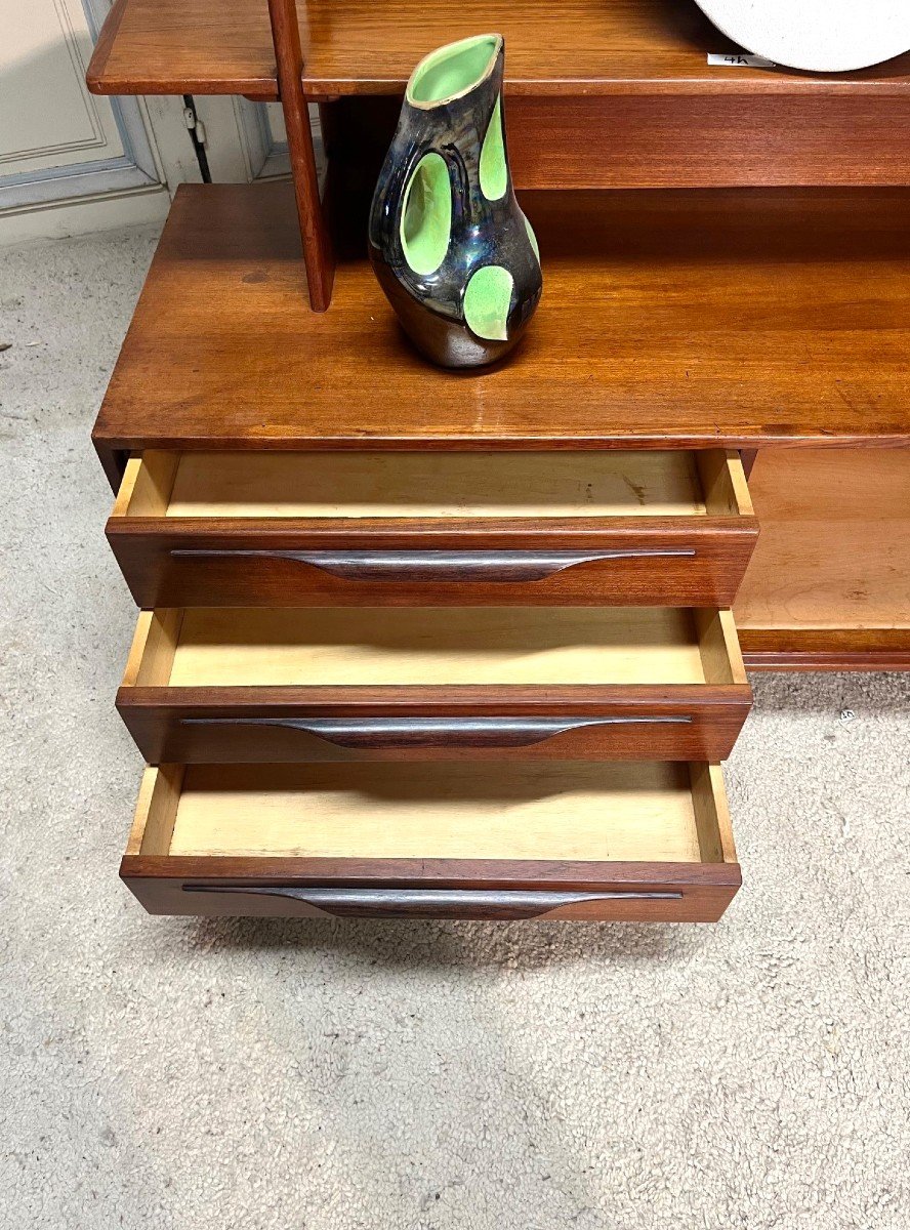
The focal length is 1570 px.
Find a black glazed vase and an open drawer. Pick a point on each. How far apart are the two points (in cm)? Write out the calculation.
Black glazed vase: pixel (455, 211), depth ≈ 108.1 cm
Open drawer: pixel (431, 528), depth ≈ 111.5 cm
Offset in the image plane ≈ 21.7 cm
Depth offset = 111.5 - 108.1 = 3.4 cm
Straight-line distance = sqrt(offset in the image plane^2 + depth offset^2) = sqrt(21.7^2 + 3.4^2) = 22.0 cm
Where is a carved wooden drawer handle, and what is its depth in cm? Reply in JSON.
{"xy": [441, 562], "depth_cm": 113.3}
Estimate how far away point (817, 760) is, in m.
1.421
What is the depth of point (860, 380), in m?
1.165
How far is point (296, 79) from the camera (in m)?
1.078
